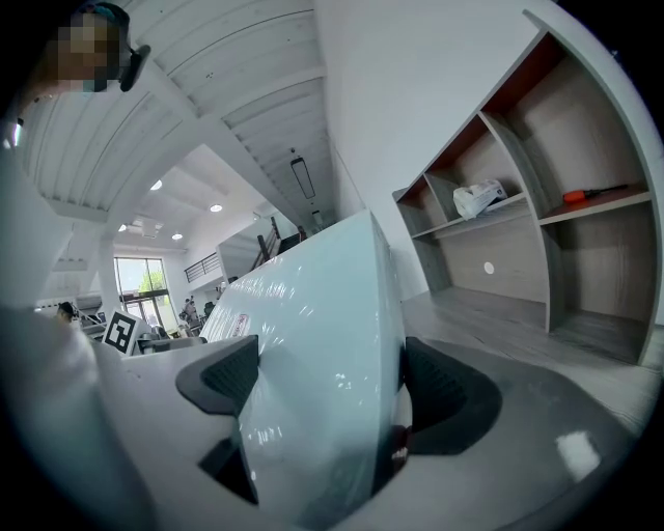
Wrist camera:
From the look of it, point x=409, y=162 is 72.6cm from the camera.
The depth of point x=293, y=124 is 157.0cm.
In camera coordinates, point x=470, y=266 has a depth of 57.8cm.
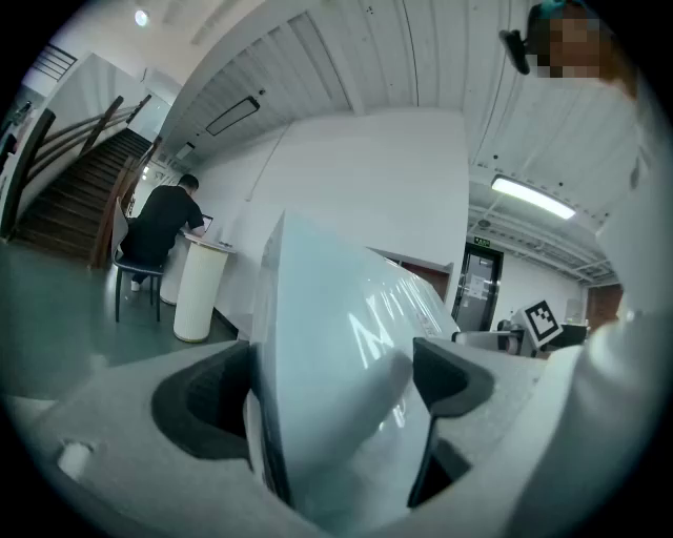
From the look of it, point x=216, y=165 is 227.2cm from the camera.
The depth of point x=201, y=221 is 108.4cm.
In camera coordinates, point x=210, y=211 has a depth of 187.9cm.
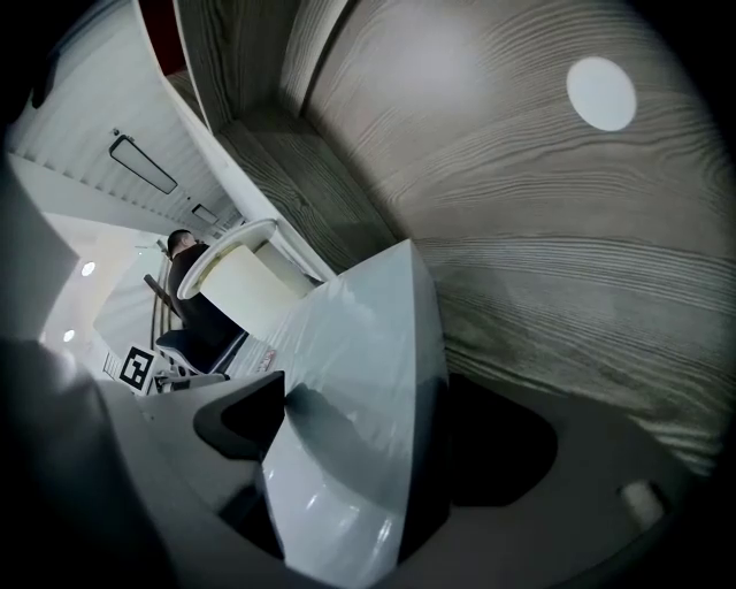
From the look of it, point x=220, y=222 is 340.5cm from the camera.
The depth of point x=497, y=198 is 13.7cm.
In camera coordinates, point x=423, y=213 has a depth of 22.7cm.
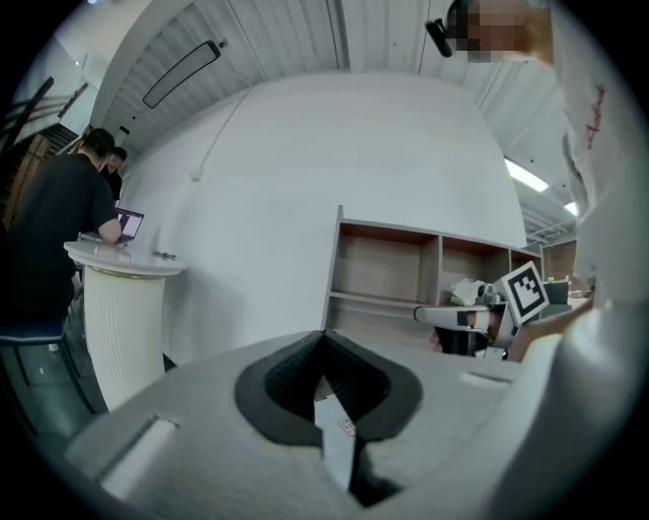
From the look of it, point x=212, y=149 is 82.6cm from the camera.
The depth of point x=224, y=295 is 62.8cm.
In camera coordinates, point x=277, y=300 has a depth of 58.4cm.
